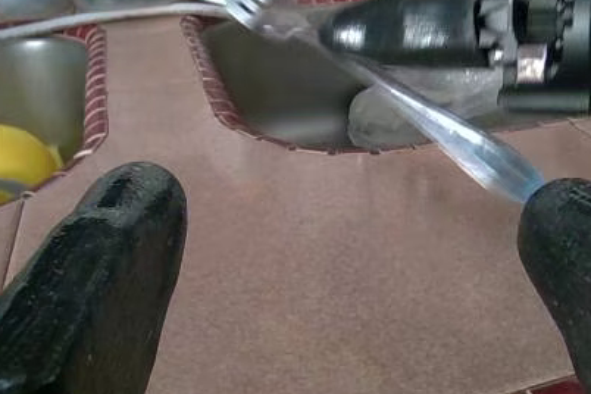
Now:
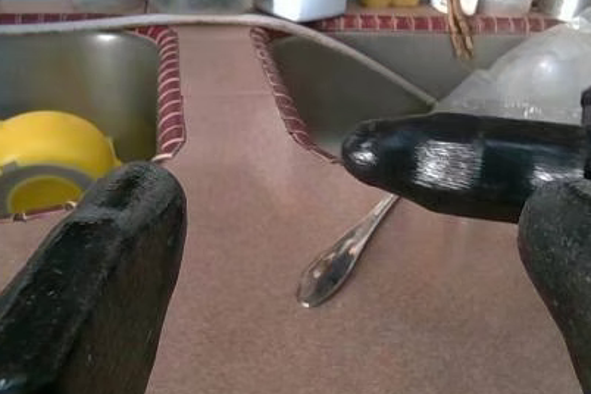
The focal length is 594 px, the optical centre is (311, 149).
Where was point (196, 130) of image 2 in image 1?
[122, 123]
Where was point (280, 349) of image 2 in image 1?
[195, 330]
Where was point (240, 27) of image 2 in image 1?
[171, 17]
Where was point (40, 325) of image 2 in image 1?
on the gripper
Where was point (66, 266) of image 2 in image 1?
on the gripper
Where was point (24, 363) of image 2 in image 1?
on the gripper
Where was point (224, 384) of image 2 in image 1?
hidden
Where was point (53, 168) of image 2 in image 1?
out of view
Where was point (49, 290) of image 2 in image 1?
on the gripper
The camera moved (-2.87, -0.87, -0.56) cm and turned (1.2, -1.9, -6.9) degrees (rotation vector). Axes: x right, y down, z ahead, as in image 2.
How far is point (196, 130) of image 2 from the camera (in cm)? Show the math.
Match in image 1: (122, 123)
Lens distortion: small
Corrected for the turn = (122, 123) rotated by (-1.2, 1.9, 6.9) degrees = (147, 115)
Parallax in x = 147 - 196 = -49 px
Pixels from centre = 147 - 311 = -164 px
Depth = (focal length · move right - pixels from centre · move ahead) / parallax = (594 · (-2.87) - (-164) · (-0.56)) / (-49) = (-1704.78 - 91.84) / (-49) = -1796.62 / (-49) = 36.7 cm
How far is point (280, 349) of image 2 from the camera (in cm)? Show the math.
Match in image 1: (195, 330)
Lens distortion: small
Corrected for the turn = (195, 330) rotated by (-1.2, 1.9, 6.9) degrees = (193, 328)
Parallax in x = 193 - 280 = -87 px
Pixels from centre = 193 - 311 = -118 px
Depth = (focal length · move right - pixels from centre · move ahead) / parallax = (594 · (-2.87) - (-118) · (-0.56)) / (-87) = (-1704.78 - 66.08) / (-87) = -1770.86 / (-87) = 20.4 cm
